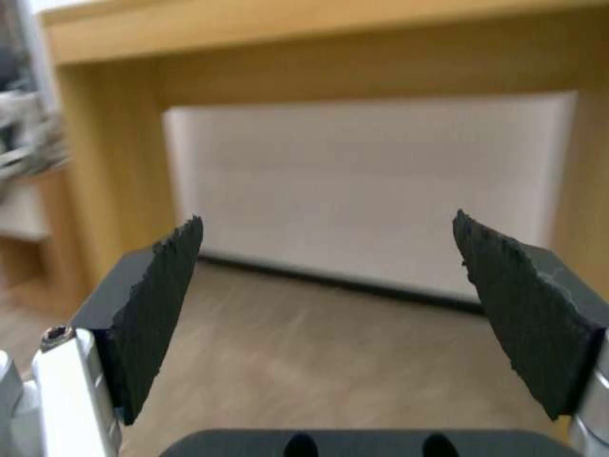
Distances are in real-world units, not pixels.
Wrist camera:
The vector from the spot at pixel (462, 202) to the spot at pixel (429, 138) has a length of 19.5 cm.
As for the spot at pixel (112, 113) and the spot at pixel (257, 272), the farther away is the spot at pixel (257, 272).
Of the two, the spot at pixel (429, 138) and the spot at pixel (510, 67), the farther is the spot at pixel (429, 138).
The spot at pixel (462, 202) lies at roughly 103.8 cm from the camera.
